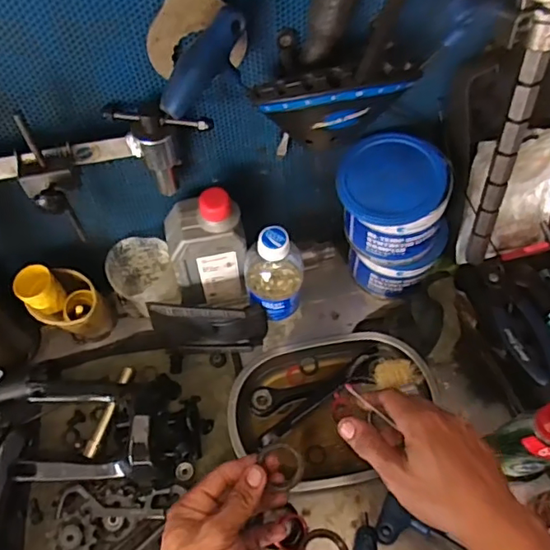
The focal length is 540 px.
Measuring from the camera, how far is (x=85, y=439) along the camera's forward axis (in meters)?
0.586

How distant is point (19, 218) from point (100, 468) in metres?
0.266

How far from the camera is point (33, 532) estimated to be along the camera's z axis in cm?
54.1

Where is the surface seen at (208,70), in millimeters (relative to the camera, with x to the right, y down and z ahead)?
(-47, -144, 382)

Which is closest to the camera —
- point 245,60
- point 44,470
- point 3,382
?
point 245,60

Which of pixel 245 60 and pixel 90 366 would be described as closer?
pixel 245 60

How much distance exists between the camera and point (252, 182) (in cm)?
57.6

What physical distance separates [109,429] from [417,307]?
1.176 ft

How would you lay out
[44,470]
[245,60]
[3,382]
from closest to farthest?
[245,60], [44,470], [3,382]

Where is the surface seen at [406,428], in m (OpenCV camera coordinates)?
(0.105, 0.123, 0.433)

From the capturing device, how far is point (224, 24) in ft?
1.232

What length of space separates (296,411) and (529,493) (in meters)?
0.247

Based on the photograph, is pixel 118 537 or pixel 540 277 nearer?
pixel 118 537

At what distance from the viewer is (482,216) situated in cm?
55.4

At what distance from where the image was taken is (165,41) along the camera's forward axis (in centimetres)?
40.7

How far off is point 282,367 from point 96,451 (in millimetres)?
218

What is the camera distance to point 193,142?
508 mm

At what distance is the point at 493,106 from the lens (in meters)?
0.504

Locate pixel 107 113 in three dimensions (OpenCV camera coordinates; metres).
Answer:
(-0.141, -0.136, 0.457)

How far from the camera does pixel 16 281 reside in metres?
0.561

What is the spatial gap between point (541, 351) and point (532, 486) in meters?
0.136

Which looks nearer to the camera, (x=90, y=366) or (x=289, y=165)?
(x=289, y=165)

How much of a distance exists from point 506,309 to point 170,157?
395mm
